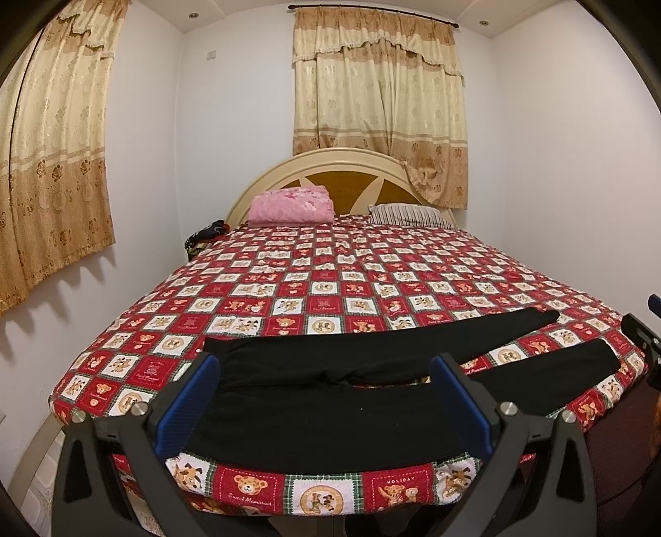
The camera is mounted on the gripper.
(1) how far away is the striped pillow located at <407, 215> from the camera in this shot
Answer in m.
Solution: 1.523 m.
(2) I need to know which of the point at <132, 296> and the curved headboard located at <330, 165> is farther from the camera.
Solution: The curved headboard located at <330, 165>.
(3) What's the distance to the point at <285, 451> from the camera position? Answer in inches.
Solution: 10.0 in.
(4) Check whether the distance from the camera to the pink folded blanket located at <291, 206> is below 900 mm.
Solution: No.
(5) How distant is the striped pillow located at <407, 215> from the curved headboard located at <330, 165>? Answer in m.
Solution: 0.669 m.
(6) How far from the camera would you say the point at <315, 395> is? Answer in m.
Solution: 0.339 m.
